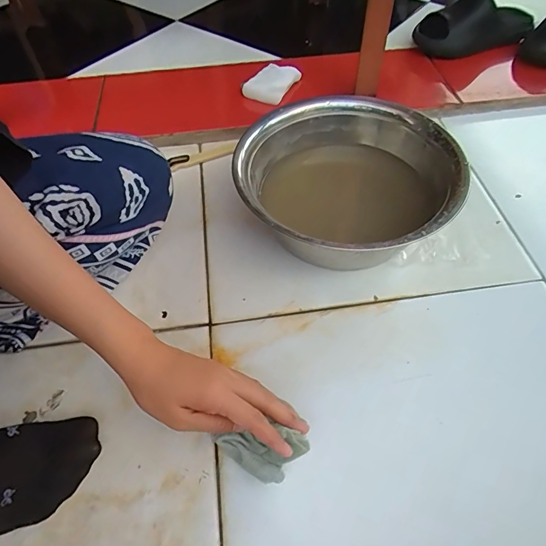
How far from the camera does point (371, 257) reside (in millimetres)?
466

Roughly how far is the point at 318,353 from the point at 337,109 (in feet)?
1.11

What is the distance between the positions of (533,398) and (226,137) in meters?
0.53

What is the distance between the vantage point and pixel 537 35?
820mm

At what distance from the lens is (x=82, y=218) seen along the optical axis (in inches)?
16.00

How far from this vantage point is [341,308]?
0.48m

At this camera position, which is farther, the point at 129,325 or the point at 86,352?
the point at 86,352

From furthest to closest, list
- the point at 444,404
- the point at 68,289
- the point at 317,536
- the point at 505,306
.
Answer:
the point at 505,306 → the point at 444,404 → the point at 317,536 → the point at 68,289

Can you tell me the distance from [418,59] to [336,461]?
0.75 m

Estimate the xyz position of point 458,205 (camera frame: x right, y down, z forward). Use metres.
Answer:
(0.197, -0.072, 0.439)

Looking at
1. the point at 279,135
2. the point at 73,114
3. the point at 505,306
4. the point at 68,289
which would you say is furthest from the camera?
the point at 73,114

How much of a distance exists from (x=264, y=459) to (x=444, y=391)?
0.20 metres

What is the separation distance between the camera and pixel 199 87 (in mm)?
1391

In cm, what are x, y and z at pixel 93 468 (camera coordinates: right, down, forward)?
(-16.5, 18.0, 37.9)

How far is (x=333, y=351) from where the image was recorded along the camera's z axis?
0.45 metres

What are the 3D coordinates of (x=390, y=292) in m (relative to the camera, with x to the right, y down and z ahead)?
(0.138, 0.023, 0.483)

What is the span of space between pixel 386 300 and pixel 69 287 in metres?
0.33

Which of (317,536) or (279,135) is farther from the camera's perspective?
(279,135)

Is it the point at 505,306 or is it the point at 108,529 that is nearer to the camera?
the point at 108,529

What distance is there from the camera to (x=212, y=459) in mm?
383

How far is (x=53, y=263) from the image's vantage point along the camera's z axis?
0.33 metres

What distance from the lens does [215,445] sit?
0.39 meters

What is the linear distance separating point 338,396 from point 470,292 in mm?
208
